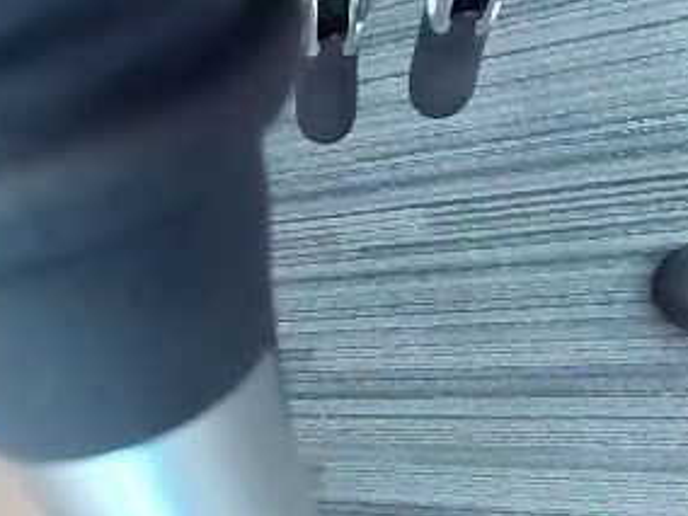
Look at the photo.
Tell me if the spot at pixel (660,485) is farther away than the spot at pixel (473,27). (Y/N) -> Y.
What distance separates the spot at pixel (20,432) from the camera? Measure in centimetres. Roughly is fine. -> Roughly 6 centimetres.
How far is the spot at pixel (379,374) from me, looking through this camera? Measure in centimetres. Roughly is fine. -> Roughly 63 centimetres.
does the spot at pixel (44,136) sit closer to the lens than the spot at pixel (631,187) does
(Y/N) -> Y.
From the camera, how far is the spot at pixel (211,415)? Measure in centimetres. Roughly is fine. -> Roughly 6 centimetres.
